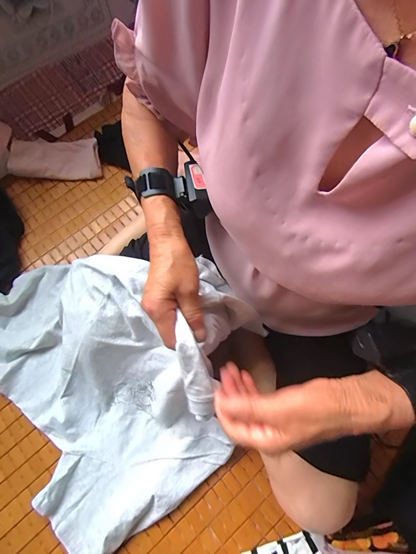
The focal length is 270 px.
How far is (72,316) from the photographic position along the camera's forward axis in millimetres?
468

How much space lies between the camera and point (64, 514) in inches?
18.30

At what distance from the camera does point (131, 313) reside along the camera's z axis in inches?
16.73

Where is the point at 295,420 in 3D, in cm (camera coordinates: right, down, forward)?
(7.5, 12.3, 23.9)

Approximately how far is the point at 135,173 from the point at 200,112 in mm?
104

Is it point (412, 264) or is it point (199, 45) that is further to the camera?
point (199, 45)

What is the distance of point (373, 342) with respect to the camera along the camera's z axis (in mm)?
255

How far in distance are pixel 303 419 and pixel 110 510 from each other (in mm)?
425

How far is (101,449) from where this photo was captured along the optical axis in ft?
1.604

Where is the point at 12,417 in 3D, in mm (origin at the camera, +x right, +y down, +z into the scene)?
(-367, 263, 516)

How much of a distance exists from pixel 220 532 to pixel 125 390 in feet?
0.910

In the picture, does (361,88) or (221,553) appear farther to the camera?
(221,553)

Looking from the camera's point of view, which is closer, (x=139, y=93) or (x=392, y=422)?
(x=392, y=422)

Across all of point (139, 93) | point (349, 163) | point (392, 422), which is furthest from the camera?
point (139, 93)

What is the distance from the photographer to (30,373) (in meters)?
0.530

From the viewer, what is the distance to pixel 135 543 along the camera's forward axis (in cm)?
45.5

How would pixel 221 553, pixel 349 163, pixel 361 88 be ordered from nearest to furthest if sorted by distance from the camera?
pixel 361 88 → pixel 349 163 → pixel 221 553

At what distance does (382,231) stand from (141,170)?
251 millimetres

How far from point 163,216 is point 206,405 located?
208 mm

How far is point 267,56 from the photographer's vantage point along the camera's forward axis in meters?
0.159

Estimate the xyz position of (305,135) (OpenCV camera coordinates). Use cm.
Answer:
(6.2, -9.1, 17.4)

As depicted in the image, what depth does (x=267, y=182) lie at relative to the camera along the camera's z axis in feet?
0.716

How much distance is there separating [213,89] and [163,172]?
10.8cm
